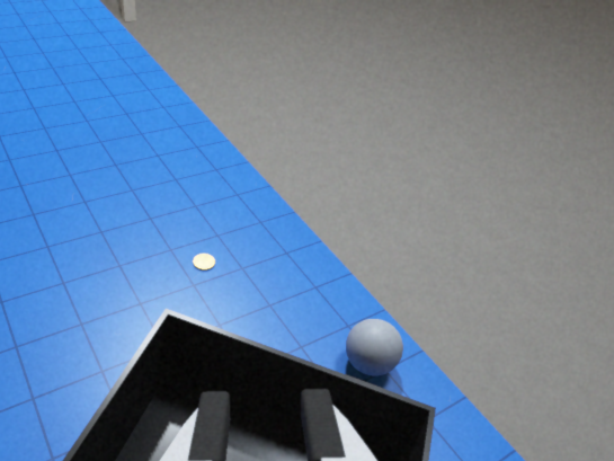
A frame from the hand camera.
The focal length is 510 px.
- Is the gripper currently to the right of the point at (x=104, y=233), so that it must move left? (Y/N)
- Y
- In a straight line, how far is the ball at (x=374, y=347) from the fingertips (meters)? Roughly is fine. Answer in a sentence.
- The ball at (x=374, y=347) is located 0.19 meters from the end effector's fingertips.
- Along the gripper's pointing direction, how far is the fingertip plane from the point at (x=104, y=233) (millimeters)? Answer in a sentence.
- Moving straight along its axis, the tool tip reaches the level of the point at (x=104, y=233) after 280 millimeters.
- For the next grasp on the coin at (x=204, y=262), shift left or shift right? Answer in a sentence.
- To reach the coin at (x=204, y=262), the hand has to go left.
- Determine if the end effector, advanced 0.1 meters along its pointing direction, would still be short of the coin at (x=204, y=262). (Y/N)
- Y
